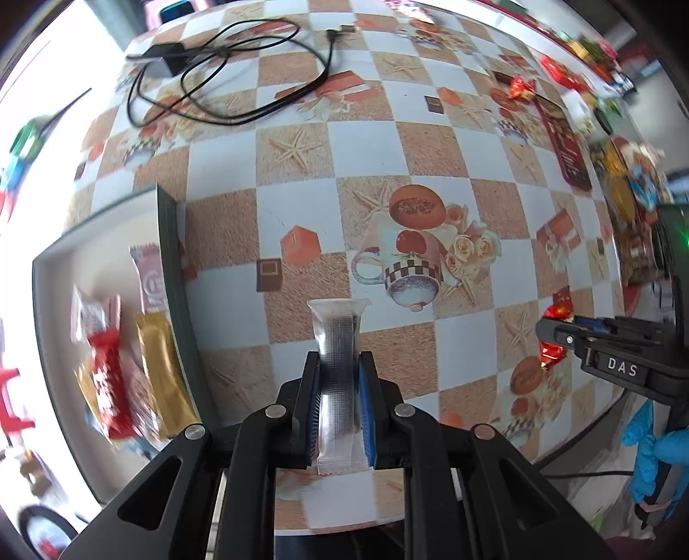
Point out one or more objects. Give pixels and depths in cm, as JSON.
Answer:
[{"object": "dark-rimmed tray", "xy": [170, 275], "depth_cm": 16.5}]

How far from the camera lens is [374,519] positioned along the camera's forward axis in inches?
7.28

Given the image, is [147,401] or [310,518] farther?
[310,518]

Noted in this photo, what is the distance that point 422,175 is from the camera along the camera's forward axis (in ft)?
0.699

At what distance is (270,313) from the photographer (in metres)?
0.195

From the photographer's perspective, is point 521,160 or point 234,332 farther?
point 521,160

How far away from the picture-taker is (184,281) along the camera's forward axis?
190mm

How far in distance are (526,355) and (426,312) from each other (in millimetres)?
128

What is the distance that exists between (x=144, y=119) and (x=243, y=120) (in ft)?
0.462

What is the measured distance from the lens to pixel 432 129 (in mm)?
217

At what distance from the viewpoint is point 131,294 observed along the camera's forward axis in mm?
179

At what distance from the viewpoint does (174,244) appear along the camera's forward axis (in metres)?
0.180

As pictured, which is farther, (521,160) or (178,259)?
(521,160)

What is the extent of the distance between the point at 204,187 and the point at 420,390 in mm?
252

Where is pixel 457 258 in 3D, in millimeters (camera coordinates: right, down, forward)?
(103, -30, 212)

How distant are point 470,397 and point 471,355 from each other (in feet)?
0.134

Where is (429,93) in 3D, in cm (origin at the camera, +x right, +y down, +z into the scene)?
(10.0, -22.2, 22.0)

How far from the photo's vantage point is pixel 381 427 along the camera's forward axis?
0.072 m
